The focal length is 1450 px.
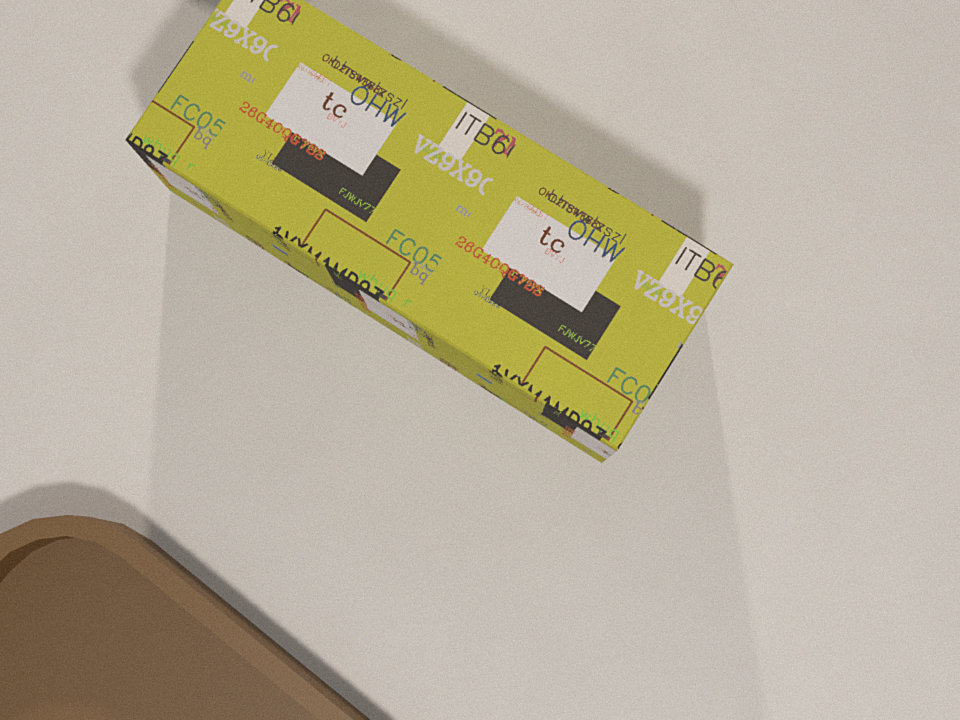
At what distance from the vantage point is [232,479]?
21.51 inches

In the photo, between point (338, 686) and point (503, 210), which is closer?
point (503, 210)

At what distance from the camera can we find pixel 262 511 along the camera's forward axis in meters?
0.545

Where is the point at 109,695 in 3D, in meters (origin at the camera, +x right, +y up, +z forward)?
(-0.136, -0.123, 0.533)

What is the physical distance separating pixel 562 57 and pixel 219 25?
0.141 metres

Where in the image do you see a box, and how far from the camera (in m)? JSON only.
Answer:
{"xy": [429, 216], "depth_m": 0.487}

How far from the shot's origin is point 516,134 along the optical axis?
0.490 metres

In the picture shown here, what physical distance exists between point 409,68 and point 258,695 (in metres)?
0.233

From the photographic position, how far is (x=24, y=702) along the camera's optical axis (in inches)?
20.98

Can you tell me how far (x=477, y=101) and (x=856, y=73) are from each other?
148 mm

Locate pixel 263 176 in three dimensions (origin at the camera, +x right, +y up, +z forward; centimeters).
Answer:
(-7.3, 6.2, 48.9)

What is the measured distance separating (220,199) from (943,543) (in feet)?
0.960

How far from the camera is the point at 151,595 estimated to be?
21.17 inches

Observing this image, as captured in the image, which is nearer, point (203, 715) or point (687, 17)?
point (203, 715)

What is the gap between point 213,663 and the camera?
534 millimetres

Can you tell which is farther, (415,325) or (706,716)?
(706,716)

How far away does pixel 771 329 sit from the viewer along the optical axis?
21.76 inches

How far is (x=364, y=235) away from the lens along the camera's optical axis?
1.595ft
